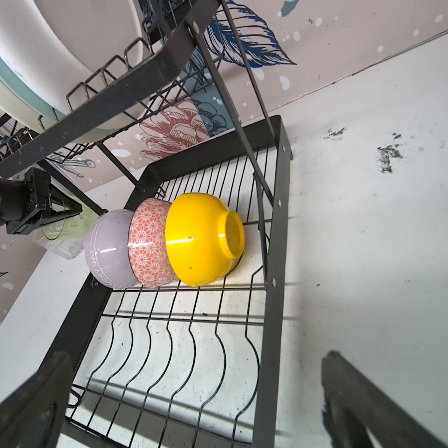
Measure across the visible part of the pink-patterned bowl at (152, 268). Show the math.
Actual span: about 10.6 cm
Edges: (147, 199), (153, 287)
Span in the image = sqrt((153 - 147)^2 + (287 - 199)^2) = 88 px
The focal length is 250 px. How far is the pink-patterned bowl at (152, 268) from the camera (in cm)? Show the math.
Distance = focal length * actual span / span in the image = 250 * 10.6 / 88 = 30.1 cm
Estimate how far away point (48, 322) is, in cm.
50.9
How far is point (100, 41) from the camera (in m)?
0.25
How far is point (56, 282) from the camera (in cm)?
59.1
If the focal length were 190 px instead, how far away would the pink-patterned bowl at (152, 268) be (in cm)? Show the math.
Distance = focal length * actual span / span in the image = 190 * 10.6 / 88 = 22.9 cm
